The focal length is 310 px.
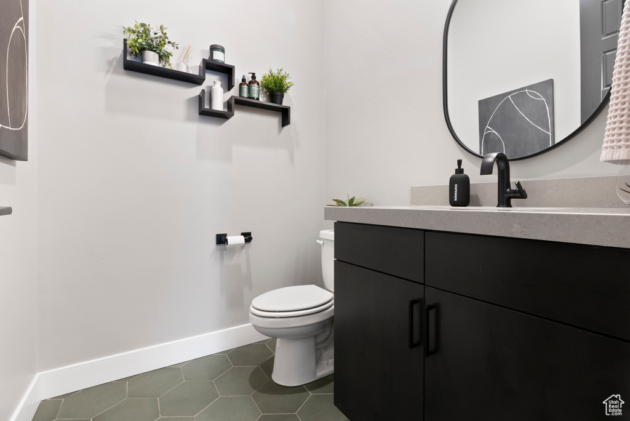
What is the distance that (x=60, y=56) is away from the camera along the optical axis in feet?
5.14

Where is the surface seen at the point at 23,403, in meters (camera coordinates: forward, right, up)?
(1.30, -1.21, -0.80)

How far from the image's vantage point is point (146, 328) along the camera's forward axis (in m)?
1.80

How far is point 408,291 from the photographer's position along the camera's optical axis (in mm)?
973

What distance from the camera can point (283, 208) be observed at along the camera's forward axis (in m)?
2.27

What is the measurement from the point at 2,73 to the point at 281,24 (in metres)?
1.76

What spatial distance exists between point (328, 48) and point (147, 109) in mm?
1405

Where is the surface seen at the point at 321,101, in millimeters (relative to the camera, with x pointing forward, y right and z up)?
(2447, 50, 846)

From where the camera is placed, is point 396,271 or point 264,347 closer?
point 396,271

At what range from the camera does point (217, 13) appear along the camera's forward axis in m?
1.99

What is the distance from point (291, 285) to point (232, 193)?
798 millimetres

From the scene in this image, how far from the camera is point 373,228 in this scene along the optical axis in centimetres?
112

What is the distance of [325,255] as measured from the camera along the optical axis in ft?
6.34

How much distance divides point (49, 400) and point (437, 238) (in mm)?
1941

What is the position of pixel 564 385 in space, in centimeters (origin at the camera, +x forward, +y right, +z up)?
(64, 51, -36)

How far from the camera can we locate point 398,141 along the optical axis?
183 centimetres

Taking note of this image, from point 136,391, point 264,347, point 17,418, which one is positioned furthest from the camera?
point 264,347

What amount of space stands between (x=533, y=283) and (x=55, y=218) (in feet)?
6.51

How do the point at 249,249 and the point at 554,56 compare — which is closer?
the point at 554,56

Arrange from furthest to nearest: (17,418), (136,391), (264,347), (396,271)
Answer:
(264,347), (136,391), (17,418), (396,271)

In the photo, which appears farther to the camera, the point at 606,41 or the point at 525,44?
the point at 525,44

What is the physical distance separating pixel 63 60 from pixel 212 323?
5.41 ft

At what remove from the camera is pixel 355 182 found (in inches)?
84.4
